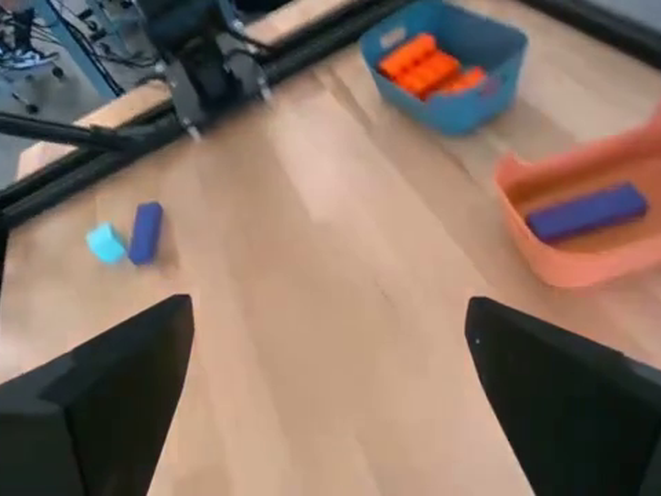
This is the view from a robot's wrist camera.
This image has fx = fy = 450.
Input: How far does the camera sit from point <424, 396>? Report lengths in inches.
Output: 12.4in
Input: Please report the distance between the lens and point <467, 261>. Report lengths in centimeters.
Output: 36.8cm
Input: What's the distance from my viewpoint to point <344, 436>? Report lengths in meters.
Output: 0.312m
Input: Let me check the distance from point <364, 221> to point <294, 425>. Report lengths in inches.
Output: 7.5in
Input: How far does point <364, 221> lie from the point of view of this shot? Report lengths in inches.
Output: 16.5in
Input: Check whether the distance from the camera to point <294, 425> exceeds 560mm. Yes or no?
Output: No
